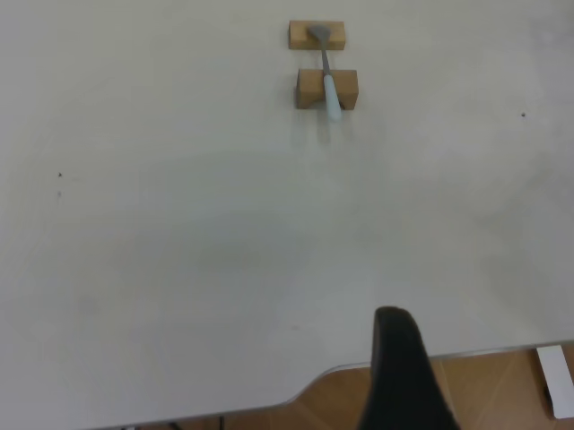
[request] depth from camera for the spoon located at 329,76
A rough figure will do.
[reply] 0.55 m.
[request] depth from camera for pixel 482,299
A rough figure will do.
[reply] 0.49 m.
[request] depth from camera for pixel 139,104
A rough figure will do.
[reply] 0.56 m.
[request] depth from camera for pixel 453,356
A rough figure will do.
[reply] 0.47 m.
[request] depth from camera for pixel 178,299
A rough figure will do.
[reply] 0.47 m.
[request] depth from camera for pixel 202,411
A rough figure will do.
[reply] 0.43 m.
